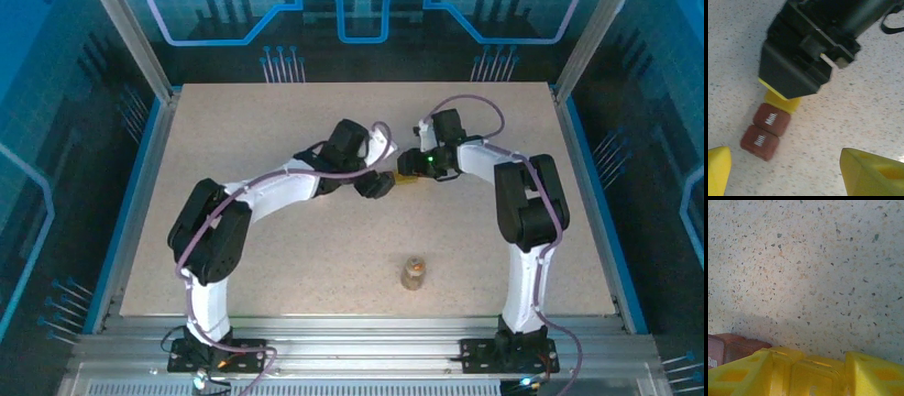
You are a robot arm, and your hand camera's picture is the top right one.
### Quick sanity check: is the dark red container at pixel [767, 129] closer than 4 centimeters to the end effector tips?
nope

